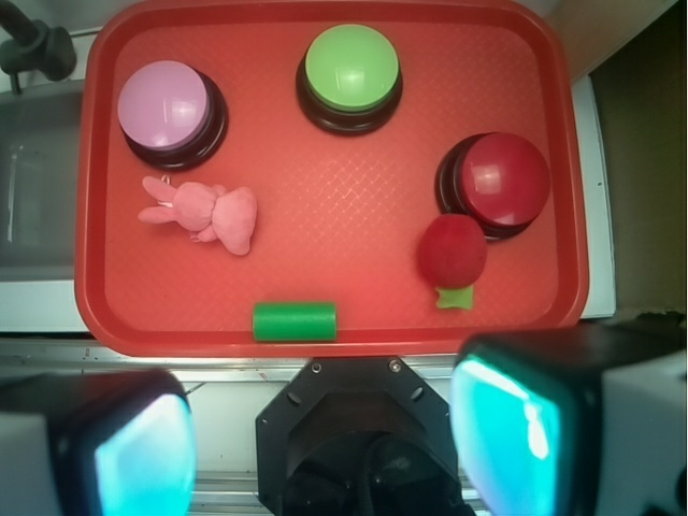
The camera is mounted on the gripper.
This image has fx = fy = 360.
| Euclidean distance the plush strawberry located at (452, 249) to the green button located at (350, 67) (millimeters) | 156 |
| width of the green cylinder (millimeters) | 28 |
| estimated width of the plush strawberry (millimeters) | 47 |
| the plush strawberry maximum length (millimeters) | 68 |
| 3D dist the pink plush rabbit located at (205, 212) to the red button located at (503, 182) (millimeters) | 219 |
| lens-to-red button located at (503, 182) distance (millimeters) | 252 |
